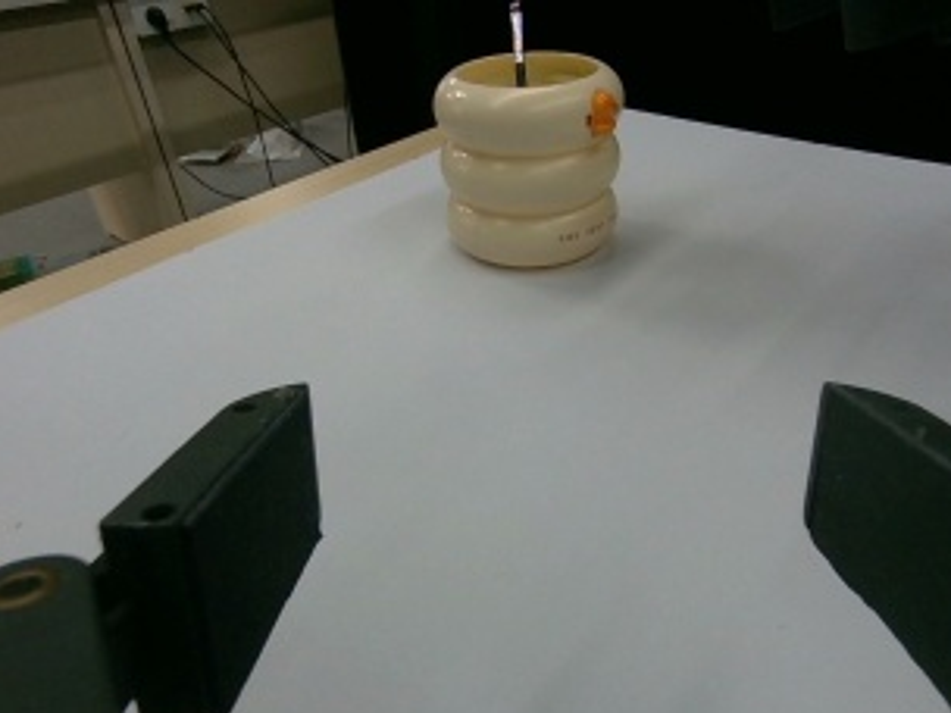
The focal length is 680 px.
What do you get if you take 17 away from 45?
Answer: Taking 17 away from 45 leaves 28.
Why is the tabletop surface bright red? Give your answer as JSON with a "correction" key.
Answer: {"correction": "The tabletop surface isn't red; it is a pale white or light grey."}
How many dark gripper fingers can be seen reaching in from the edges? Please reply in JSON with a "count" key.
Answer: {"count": 2}
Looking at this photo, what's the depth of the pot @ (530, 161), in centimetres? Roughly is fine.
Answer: The pot @ (530, 161) sits about 35 centimeters away.
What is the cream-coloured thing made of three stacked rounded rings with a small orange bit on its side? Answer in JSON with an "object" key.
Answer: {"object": "a round, open-topped container, such as a pot or pen holder"}
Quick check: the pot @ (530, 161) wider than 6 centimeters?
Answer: yep
